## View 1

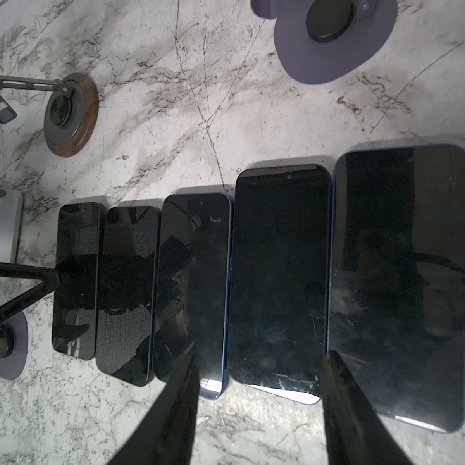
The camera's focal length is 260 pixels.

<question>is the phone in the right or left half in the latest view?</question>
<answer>Right.</answer>
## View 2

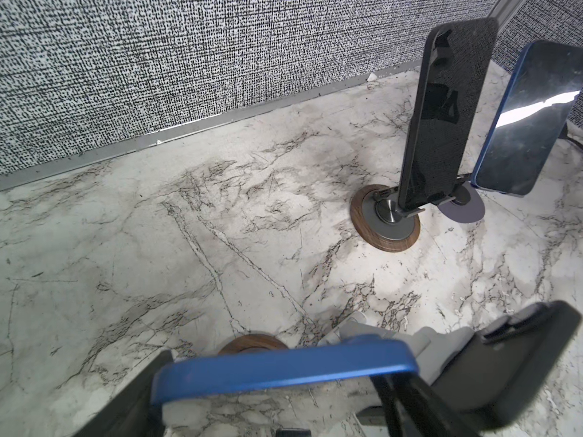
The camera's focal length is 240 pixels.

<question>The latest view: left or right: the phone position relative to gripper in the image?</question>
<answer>Right.</answer>
